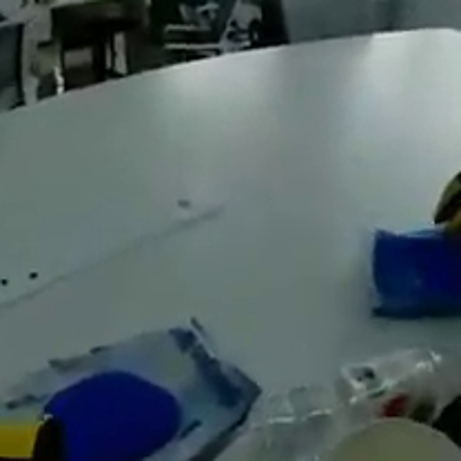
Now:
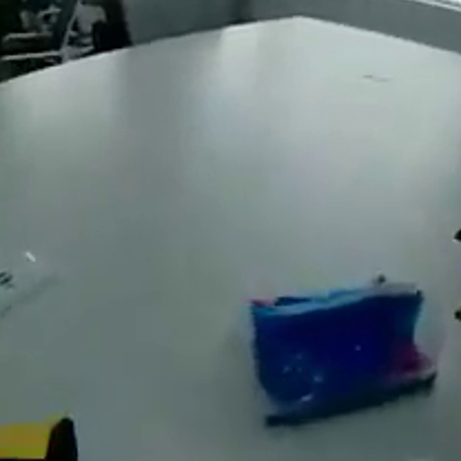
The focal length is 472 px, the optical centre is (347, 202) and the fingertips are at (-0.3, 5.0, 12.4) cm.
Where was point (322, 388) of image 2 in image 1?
[419, 292]
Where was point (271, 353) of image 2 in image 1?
[384, 260]
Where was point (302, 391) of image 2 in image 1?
[403, 290]
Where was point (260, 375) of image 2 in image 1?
[373, 277]
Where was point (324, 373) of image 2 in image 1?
[422, 280]
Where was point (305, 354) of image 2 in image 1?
[410, 264]
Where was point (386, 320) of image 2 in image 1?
out of view
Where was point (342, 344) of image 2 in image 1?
[438, 267]
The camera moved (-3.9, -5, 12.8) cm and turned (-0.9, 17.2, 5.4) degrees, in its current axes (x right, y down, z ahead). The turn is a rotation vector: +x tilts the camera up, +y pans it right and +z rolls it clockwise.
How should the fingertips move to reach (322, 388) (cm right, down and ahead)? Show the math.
In image 1: (419, 292)
Lens distortion: too large to triangulate
Estimated depth: about 30.5 cm
Right of the camera: about -1.7 cm
Down from the camera: about 12.8 cm
From the fingertips = (right, down, depth) - fingertips = (-1.7, 12.8, 30.5) - (-0.3, 5.0, 12.4) = (-1.4, 7.8, 18.1) cm
Between the fingers? no
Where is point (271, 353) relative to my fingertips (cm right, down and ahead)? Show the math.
In image 1: (384, 260)
Lens distortion: small
Without the rotation = (384, 260) rotated by (0.9, -17.2, -5.4) degrees = (246, 257)
Disparity in y = 257 - 353 = -96 px
Pixels from centre = 257 - 202 = 55 px
Depth = (focal length * move down - pixels from centre * move ahead) / disparity = (472 * (-5) - 55 * 12.8) / (-96) = (-2360 - 704) / (-96) = -3064 / (-96) = 31.9 cm
Right of the camera: about -5.4 cm
Down from the camera: about 10.7 cm
From the fingertips = (right, down, depth) - fingertips = (-5.4, 10.7, 31.9) - (-0.3, 5.0, 12.4) = (-5.1, 5.7, 19.5) cm
Between the fingers? no
